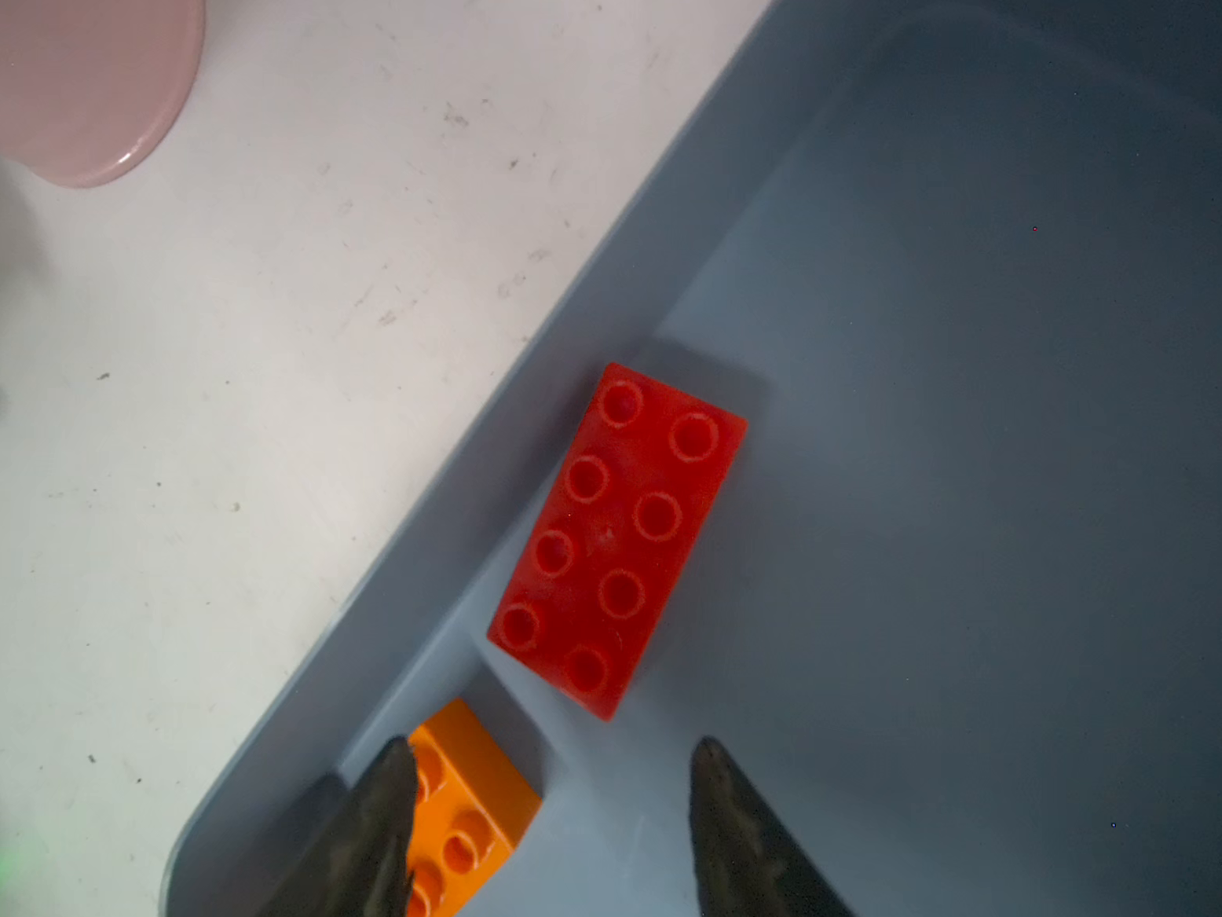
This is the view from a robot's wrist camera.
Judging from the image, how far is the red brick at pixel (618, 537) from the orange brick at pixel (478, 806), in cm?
6.2 cm
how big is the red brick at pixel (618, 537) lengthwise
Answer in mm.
64 mm
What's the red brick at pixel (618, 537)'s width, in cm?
3.1 cm
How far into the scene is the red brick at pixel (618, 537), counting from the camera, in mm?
112 mm
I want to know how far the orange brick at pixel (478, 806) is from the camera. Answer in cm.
11.5 cm
